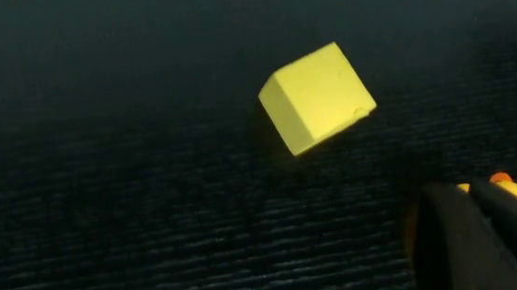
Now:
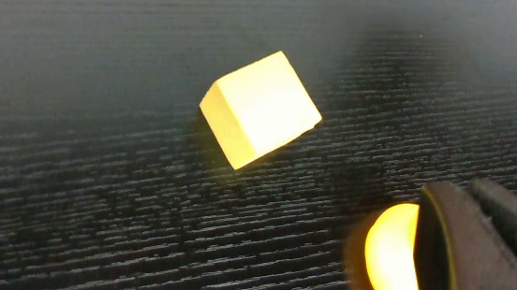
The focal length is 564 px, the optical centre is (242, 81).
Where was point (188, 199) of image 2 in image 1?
[252, 185]
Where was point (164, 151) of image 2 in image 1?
[227, 140]
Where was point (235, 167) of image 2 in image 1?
[295, 154]
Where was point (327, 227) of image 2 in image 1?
[385, 208]
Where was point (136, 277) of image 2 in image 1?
[207, 256]
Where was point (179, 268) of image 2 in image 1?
[246, 248]
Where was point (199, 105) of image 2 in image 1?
[258, 96]
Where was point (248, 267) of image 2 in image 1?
[311, 246]
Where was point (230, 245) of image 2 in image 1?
[294, 226]
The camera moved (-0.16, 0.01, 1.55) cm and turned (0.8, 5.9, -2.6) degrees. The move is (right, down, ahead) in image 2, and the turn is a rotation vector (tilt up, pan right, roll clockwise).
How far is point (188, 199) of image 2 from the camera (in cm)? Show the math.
Same point in image 1: (252, 185)
Lens distortion: small
Corrected for the turn = (252, 185) rotated by (-0.8, -5.9, 2.6) degrees = (189, 193)
Disparity in y = 193 - 199 = -6 px, too small to triangulate
Depth by eye ~ 25.8 cm
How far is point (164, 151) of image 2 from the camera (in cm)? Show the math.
Same point in image 1: (227, 140)
Lens distortion: small
Corrected for the turn = (227, 140) rotated by (-0.8, -5.9, 2.6) degrees = (166, 146)
Disparity in y = 146 - 151 = -5 px, too small to triangulate
Depth by eye ~ 26.3 cm
